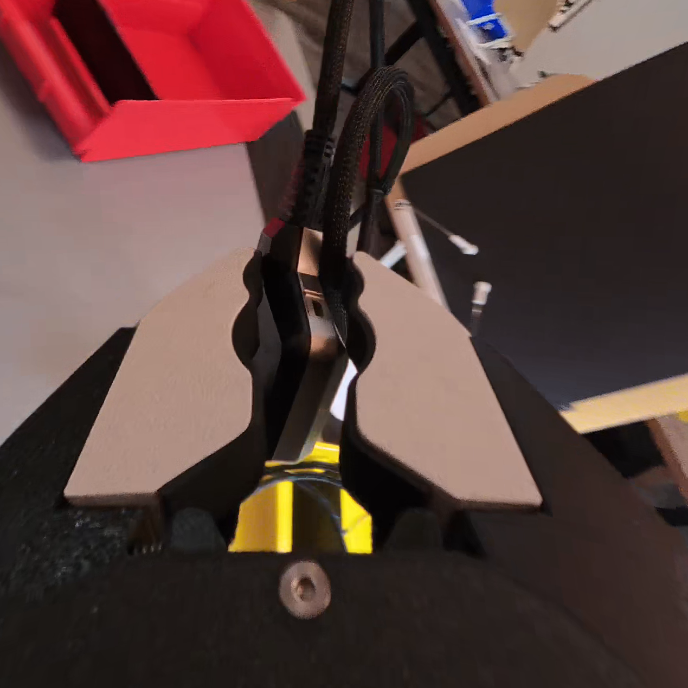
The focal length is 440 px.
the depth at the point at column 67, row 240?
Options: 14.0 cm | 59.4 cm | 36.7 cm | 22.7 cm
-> 36.7 cm
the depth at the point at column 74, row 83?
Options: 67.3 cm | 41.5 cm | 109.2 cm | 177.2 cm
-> 41.5 cm
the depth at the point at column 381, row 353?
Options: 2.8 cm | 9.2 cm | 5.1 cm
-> 9.2 cm
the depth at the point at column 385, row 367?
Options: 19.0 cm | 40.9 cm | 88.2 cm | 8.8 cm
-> 8.8 cm
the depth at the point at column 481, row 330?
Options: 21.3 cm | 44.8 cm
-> 44.8 cm
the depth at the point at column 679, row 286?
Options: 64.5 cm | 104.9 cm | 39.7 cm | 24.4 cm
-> 39.7 cm
